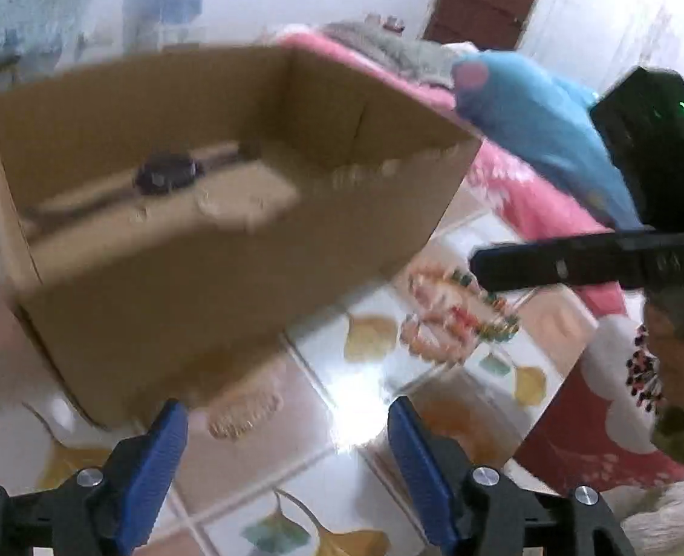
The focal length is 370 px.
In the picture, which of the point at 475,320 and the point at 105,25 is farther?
the point at 105,25

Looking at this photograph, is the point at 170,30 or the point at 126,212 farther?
the point at 170,30

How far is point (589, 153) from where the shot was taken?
0.500m

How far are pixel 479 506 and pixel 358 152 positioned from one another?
31.9 cm

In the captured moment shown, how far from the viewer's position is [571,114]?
506 millimetres

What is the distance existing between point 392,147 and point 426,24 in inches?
121.07

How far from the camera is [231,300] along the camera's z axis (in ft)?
0.489

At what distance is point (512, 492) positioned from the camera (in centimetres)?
6.9

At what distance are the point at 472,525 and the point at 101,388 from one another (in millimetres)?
138

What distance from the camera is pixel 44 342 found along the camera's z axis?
0.083 metres

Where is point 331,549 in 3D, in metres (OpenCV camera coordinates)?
(-0.001, 0.128, 0.143)

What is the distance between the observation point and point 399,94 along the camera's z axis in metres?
0.286

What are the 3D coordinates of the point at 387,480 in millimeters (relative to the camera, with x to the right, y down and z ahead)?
(27, 106, 176)

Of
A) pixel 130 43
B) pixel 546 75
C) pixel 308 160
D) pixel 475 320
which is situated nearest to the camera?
pixel 475 320

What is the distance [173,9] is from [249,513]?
183.2 cm

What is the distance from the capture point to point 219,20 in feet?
5.103

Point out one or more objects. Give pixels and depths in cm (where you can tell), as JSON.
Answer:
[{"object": "dark watch", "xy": [166, 172], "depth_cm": 26.9}, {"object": "leaf-patterned table", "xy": [226, 532], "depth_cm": 13.4}, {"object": "pink blanket", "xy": [528, 193], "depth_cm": 44.8}, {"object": "beige bead bracelet", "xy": [244, 420]}, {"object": "open cardboard box", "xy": [178, 266], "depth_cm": 10.9}]

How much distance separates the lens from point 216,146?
342 mm
